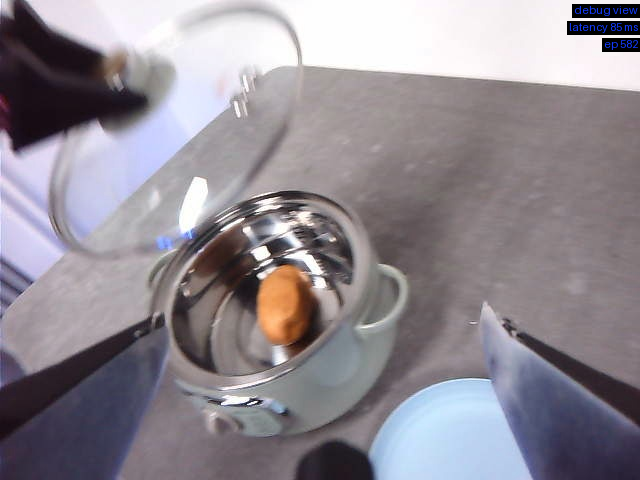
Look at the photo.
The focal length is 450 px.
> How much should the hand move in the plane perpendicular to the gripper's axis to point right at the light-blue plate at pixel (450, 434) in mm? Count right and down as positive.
+115, +251
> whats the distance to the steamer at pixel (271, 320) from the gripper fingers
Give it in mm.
327
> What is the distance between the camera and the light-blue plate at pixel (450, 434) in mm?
423
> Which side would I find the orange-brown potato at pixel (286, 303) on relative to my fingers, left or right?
left
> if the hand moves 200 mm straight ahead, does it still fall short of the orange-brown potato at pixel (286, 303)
yes
